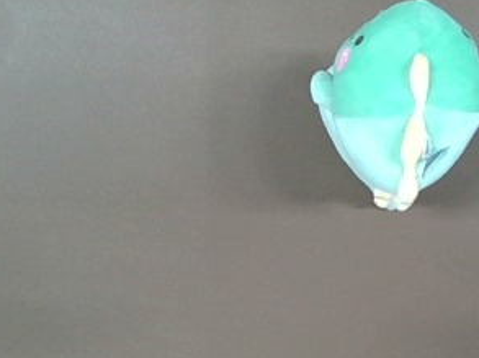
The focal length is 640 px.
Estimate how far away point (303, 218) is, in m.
0.587
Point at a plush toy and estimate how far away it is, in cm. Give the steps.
Location: (399, 98)
Edges: (342, 157), (469, 37)
Size in the image = √((469 - 342)² + (157 - 37)²) = 175 px
Actual size ≈ 11.5 cm
Depth = focal length · actual size / size in the image = 640 · 11.5 / 175 = 42.1 cm
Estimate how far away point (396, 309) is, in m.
0.600
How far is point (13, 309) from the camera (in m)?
0.608
